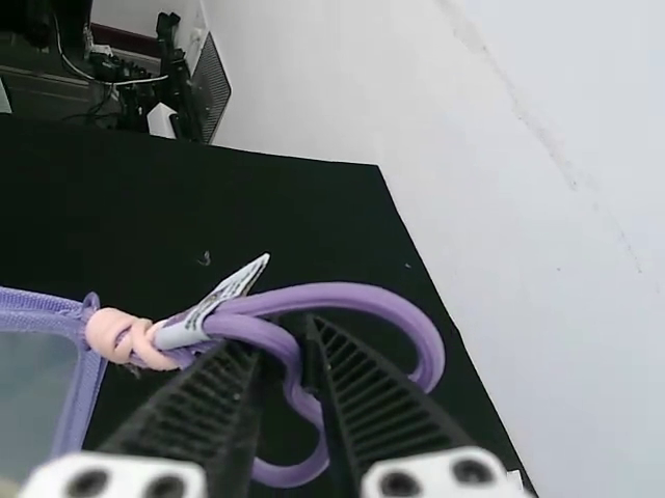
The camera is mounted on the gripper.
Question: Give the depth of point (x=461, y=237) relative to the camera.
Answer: Close to 60.3 cm.

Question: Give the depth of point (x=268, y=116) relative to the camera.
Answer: Close to 107.8 cm.

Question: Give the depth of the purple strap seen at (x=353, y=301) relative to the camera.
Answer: Close to 12.2 cm.

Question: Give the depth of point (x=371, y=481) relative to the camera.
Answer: Close to 7.7 cm.

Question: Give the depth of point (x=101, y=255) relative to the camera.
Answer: Close to 43.2 cm.

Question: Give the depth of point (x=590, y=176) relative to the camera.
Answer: Close to 46.9 cm.

